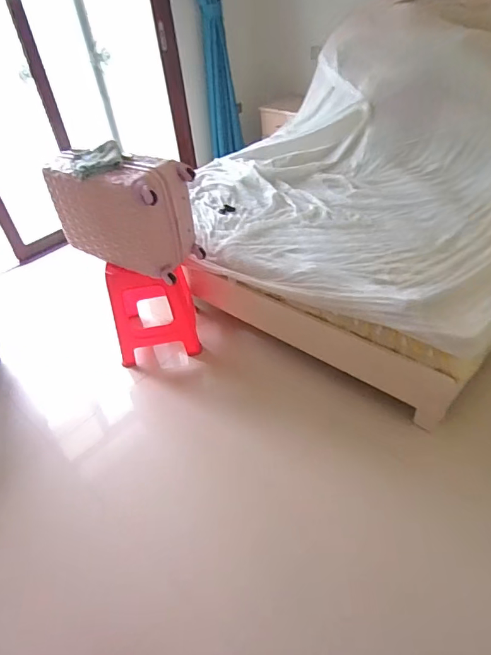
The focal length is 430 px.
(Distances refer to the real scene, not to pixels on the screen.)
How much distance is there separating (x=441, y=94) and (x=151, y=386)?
7.437 feet

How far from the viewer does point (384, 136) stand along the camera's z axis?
7.719 ft

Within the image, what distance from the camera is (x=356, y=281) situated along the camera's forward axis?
1595 millimetres

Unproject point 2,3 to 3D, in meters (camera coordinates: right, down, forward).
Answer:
(-1.219, -1.624, 2.137)

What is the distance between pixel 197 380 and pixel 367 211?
1270mm

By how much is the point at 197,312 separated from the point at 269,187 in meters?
0.752

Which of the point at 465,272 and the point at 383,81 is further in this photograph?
the point at 383,81

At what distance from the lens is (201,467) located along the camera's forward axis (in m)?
2.483

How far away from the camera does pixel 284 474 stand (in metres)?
2.402

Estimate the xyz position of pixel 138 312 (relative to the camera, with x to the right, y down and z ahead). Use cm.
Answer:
(-58.4, -8.4, 232.8)

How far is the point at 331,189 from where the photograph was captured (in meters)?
2.168

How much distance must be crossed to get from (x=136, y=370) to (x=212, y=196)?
3.152ft

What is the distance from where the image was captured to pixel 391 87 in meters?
2.357

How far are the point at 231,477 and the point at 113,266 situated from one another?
4.308ft

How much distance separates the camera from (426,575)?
1734 millimetres

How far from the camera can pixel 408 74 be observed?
92.54 inches

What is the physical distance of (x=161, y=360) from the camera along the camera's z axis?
7.721 ft

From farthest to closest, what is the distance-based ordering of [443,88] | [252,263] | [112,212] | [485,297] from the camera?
[443,88] → [252,263] → [112,212] → [485,297]

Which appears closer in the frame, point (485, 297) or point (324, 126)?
point (485, 297)

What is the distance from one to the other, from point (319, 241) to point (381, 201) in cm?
46.4

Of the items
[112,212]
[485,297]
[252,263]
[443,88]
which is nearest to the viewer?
[485,297]

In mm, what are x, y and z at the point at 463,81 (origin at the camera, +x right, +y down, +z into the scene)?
(1116, -1258, 2184)

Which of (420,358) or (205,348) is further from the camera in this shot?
(205,348)
